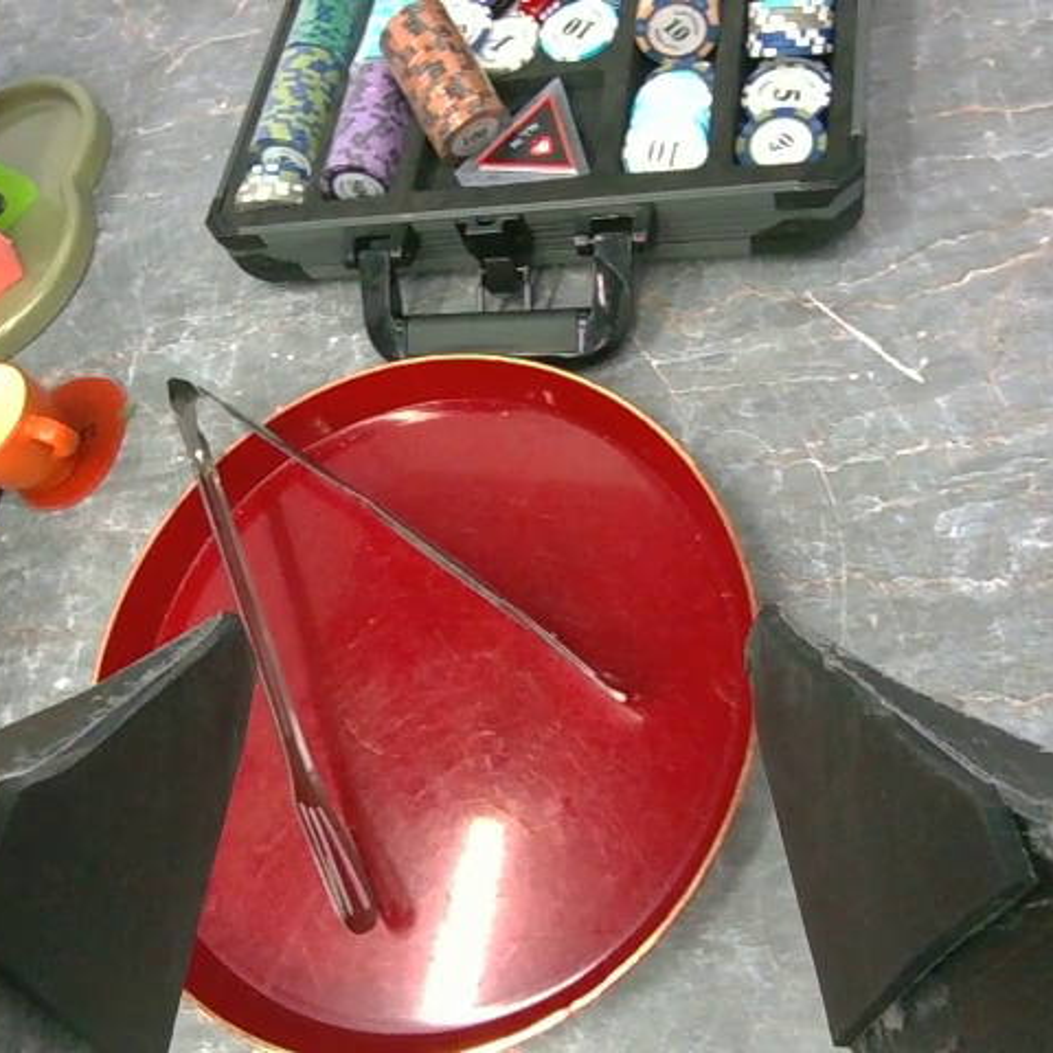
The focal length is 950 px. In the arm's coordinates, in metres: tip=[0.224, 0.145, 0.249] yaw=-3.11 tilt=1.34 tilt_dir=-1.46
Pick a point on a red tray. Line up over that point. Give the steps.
Red tray: at (536, 799)
Where the gripper would land: (695, 833)
Error right in the image ≈ -0.062 m
Error up in the image ≈ 0.016 m
Image right, in the arm's axes = (cos(yaw), sin(yaw)) = (cos(-3.11), sin(-3.11)) = (-1.000, -0.032)
Image up, in the arm's axes = (-sin(yaw), cos(yaw)) = (0.032, -1.000)
Move = error right × image right + error up × image up = -0.062 × (-1.000, -0.032) + 0.016 × (0.032, -1.000) = (0.063, -0.014) m
Target = tip + move = (0.224, 0.145) + (0.063, -0.014) = (0.287, 0.131) m
Length of the move = √(0.063² + (-0.014)²) = 0.065 m
Lined up to begin with (within 0.02 m)? 0.065 ≥ 0.02, so no
